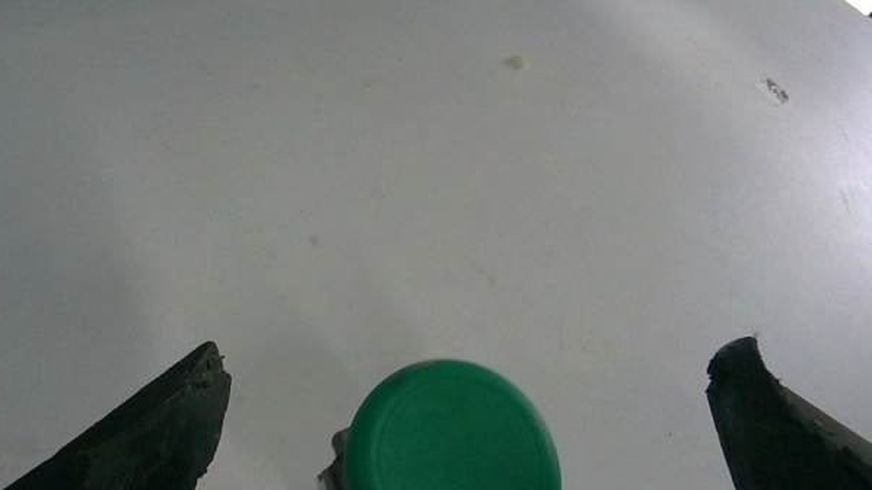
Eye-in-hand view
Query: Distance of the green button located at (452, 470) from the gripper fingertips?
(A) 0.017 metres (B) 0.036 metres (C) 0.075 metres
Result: (A) 0.017 metres
